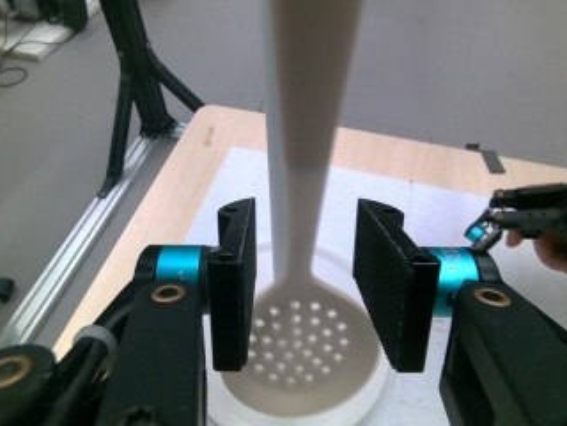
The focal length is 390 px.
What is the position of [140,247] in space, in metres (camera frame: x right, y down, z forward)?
(-0.176, 0.043, 0.467)

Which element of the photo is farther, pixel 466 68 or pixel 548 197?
pixel 466 68

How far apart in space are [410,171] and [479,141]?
1.120 metres

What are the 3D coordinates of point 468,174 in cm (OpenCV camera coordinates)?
(26.0, -5.4, 54.9)

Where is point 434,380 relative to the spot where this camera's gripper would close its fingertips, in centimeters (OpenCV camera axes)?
(13.9, 15.2, 25.6)

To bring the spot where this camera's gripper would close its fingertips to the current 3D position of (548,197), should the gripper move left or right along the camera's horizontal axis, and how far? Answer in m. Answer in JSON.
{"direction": "right", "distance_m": 0.220}

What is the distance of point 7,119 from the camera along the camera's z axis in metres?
1.492

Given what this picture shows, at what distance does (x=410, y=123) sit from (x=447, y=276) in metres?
1.577

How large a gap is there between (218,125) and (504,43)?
6.141ft

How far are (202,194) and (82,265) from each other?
0.819 meters

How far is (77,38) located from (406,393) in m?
2.140

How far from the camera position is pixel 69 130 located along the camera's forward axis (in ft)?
4.802

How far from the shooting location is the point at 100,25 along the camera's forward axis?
192.7cm

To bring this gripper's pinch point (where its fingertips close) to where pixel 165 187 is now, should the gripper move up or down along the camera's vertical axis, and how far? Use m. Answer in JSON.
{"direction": "up", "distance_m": 0.043}

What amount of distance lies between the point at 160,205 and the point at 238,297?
0.457 m

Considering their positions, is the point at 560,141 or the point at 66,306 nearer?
the point at 66,306

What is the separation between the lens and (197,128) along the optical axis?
599 millimetres

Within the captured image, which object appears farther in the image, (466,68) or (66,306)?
(466,68)

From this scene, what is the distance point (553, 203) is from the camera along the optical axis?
33.4cm

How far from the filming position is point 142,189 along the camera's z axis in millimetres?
1319

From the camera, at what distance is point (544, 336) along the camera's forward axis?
5.9 centimetres

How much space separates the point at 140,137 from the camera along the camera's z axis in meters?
1.435

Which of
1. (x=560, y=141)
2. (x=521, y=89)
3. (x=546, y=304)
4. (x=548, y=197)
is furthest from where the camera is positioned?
(x=521, y=89)

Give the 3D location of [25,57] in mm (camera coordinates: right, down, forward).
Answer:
(-1194, -718, 1723)

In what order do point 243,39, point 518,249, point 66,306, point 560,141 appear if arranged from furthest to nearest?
point 243,39, point 560,141, point 66,306, point 518,249

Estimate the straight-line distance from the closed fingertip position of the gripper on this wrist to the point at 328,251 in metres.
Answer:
0.328

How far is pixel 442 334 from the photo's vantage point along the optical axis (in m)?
0.395
